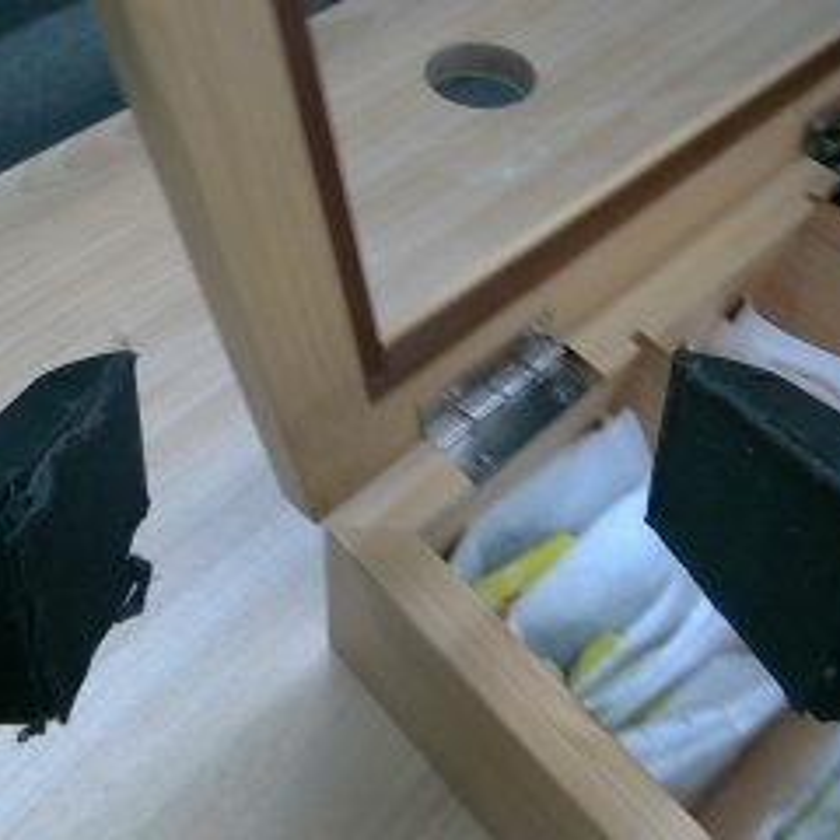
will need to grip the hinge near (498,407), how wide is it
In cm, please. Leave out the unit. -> 1.7
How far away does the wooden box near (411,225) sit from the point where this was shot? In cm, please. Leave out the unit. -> 28.8
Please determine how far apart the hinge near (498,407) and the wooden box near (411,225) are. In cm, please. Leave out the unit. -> 15.1
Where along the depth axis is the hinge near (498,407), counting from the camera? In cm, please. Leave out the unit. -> 15.5
